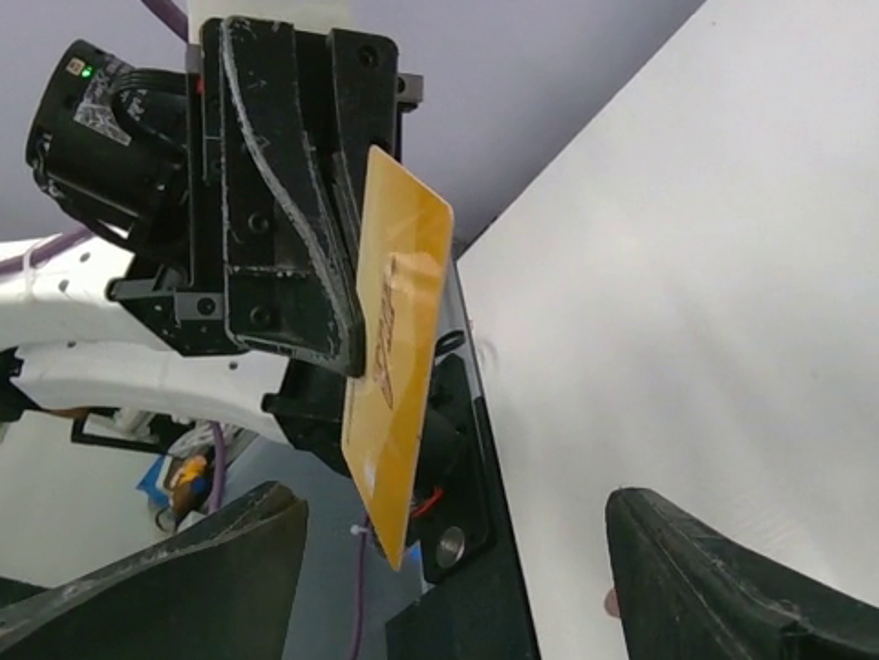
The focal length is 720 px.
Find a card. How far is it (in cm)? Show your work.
Position in the image: (395, 335)
Endpoints: (377, 534), (411, 176)
Span in the image = √((411 − 377)² + (534 − 176)²) = 360 px
True span ≈ 8.3 cm
Depth = focal length × true span ÷ span in the image = 720 × 8.3 ÷ 360 = 16.6 cm
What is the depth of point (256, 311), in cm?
22.6
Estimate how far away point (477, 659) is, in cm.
44.6
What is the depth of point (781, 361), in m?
0.37
